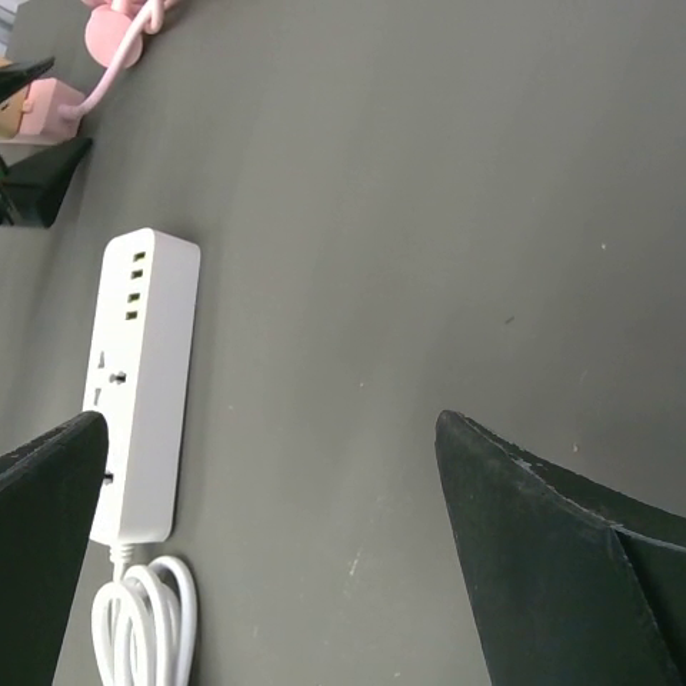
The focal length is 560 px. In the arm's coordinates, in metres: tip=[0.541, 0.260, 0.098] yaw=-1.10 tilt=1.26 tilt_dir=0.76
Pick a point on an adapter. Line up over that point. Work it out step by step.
Adapter: at (150, 267)
Spot straight below the gripper: (408, 445)
Error right in the image: about -0.119 m
Error up in the image: about 0.093 m
Image right, in the arm's axes = (cos(yaw), sin(yaw)) = (cos(-1.10), sin(-1.10)) = (0.454, -0.891)
Image up, in the arm's axes = (-sin(yaw), cos(yaw)) = (0.891, 0.454)
Move = error right * image right + error up * image up = -0.119 * (0.454, -0.891) + 0.093 * (0.891, 0.454) = (0.029, 0.148) m
Goal = tip + move = (0.541, 0.260) + (0.029, 0.148) = (0.570, 0.408) m
Distance to move = sqrt(0.029^2 + 0.148^2) = 0.151 m
Lined up before the move (within 0.02 m)? 0.151 >= 0.02, so no
